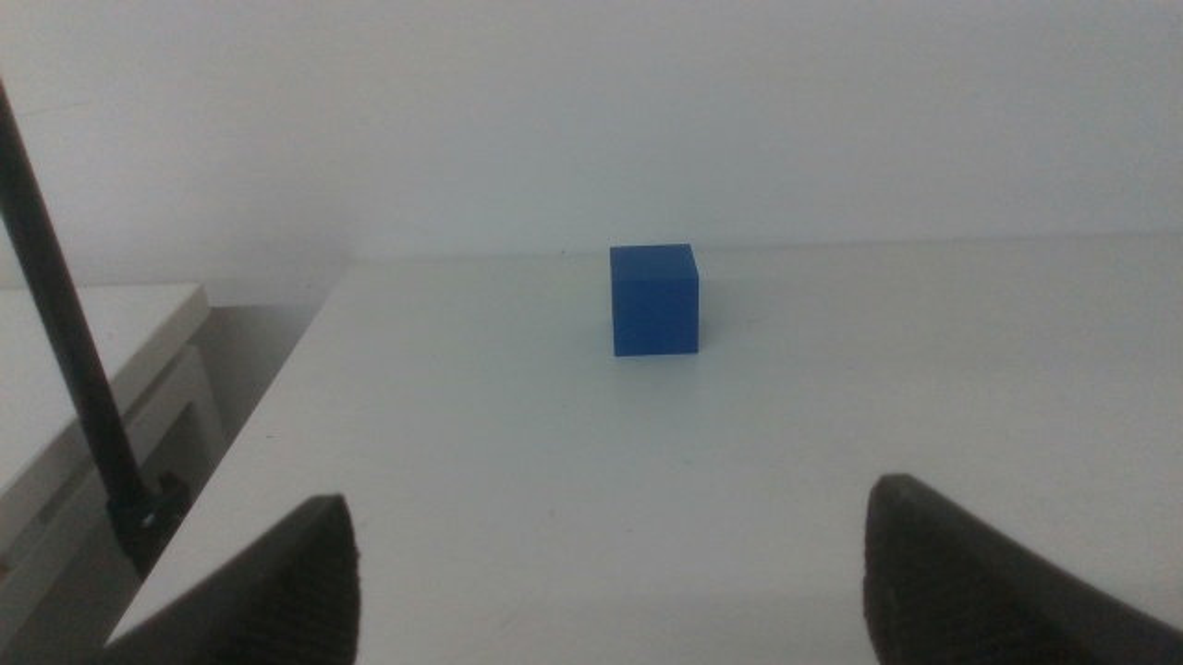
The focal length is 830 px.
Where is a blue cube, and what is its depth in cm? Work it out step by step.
Location: (655, 270)
Edge pixels: (653, 247), (657, 354)
Span in pixels = √((657 − 653)² + (354 − 247)²) = 107 px
True span ≈ 6.7 cm
Depth = focal length × true span ÷ span in pixels = 830 × 6.7 ÷ 107 = 52.0 cm
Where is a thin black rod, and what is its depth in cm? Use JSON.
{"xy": [23, 205], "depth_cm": 41.8}
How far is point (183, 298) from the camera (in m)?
0.626
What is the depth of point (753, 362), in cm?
49.2
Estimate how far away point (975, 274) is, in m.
0.583
